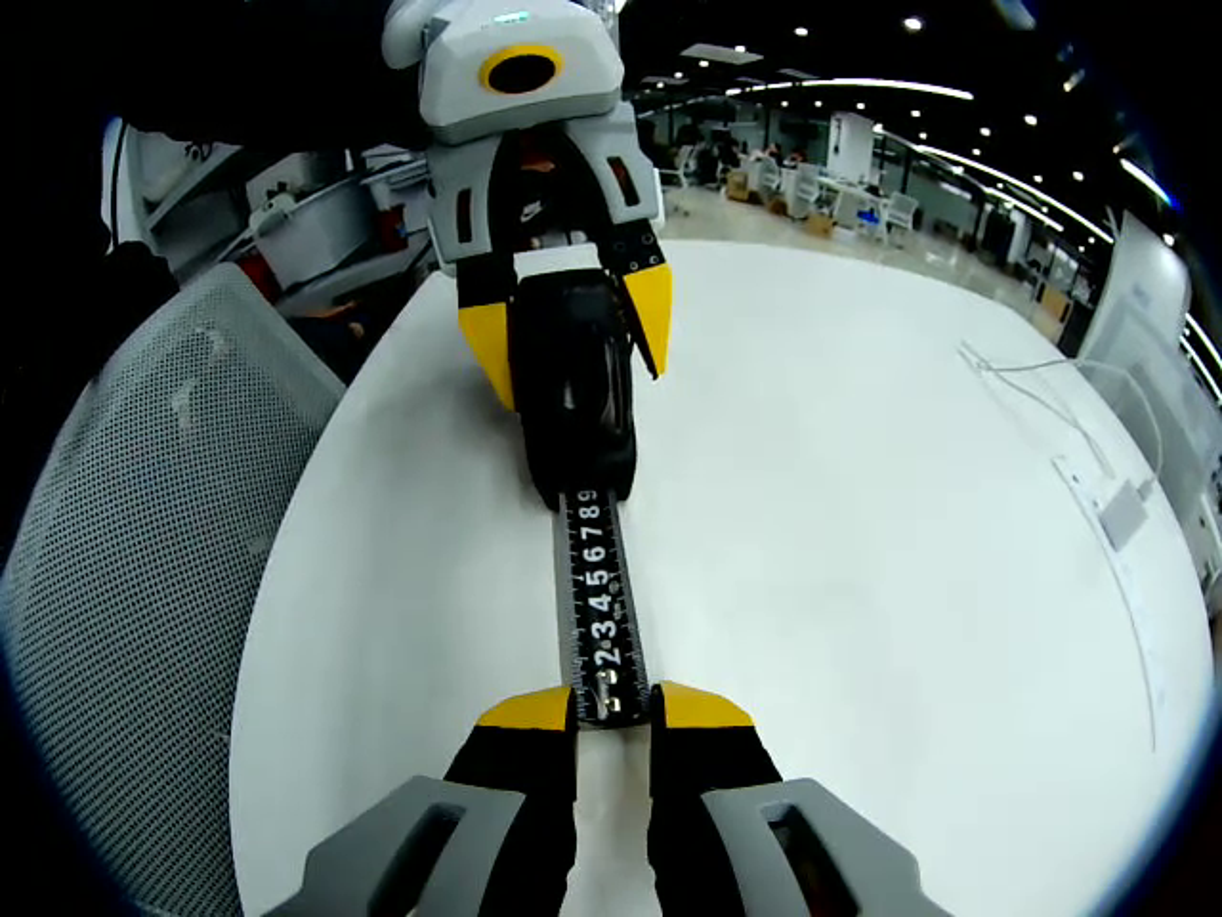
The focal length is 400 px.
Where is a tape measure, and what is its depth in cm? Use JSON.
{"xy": [608, 679], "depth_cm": 11.5}
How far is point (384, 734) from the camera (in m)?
0.11
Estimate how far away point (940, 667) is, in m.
0.12
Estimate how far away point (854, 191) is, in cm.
268.2
